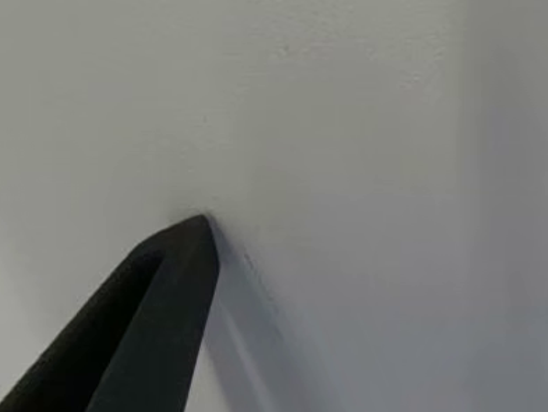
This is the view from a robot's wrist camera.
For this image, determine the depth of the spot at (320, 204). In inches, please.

5.1 inches

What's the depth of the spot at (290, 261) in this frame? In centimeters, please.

13.5 centimeters

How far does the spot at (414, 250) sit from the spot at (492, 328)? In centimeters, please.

1.8 centimeters

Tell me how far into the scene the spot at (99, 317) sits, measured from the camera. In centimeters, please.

10.4 centimeters

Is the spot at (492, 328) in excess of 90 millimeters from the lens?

yes

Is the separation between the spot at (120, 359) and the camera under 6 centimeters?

no

